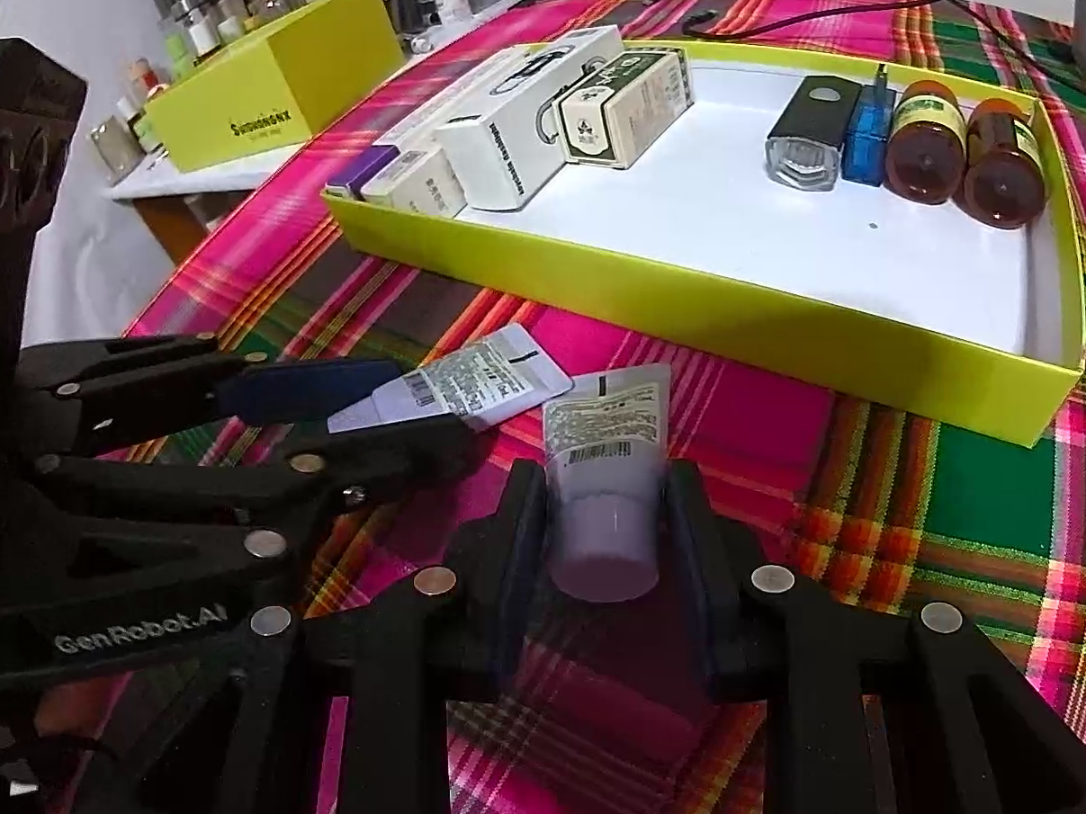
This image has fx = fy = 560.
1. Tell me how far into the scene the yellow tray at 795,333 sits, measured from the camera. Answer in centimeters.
13.3 cm, roughly.
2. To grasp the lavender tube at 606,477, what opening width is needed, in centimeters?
That'd be about 2.4 cm.
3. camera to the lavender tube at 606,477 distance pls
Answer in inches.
4.3 in.
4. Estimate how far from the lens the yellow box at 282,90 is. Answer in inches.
It's about 13.8 in away.
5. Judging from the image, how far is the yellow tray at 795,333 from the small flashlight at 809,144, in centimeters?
Estimated: 8.6 cm.
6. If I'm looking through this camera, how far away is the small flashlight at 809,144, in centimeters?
About 18.1 cm.
